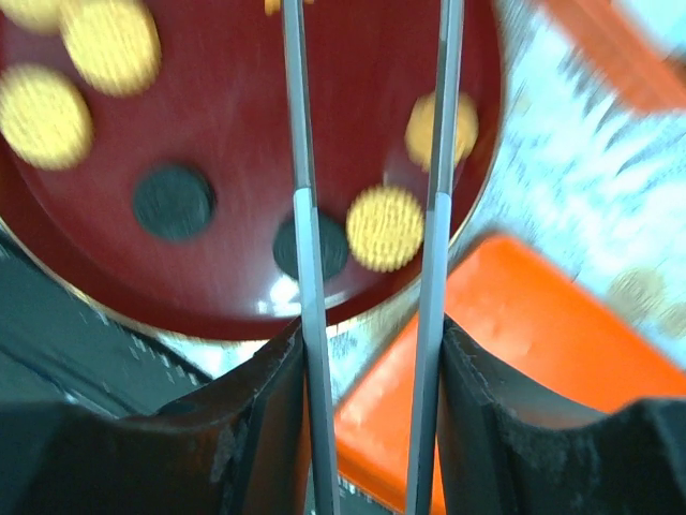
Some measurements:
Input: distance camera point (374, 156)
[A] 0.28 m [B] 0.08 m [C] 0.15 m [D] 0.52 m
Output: [A] 0.28 m
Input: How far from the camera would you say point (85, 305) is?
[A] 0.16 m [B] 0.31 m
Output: [B] 0.31 m
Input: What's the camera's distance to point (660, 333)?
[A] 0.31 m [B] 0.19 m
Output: [A] 0.31 m
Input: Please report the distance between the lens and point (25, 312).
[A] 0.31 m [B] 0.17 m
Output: [A] 0.31 m
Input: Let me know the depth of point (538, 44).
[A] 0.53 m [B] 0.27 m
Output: [B] 0.27 m
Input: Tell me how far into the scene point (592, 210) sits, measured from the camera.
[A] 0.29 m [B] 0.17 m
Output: [A] 0.29 m
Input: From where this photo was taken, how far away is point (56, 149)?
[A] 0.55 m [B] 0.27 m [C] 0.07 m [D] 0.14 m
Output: [B] 0.27 m
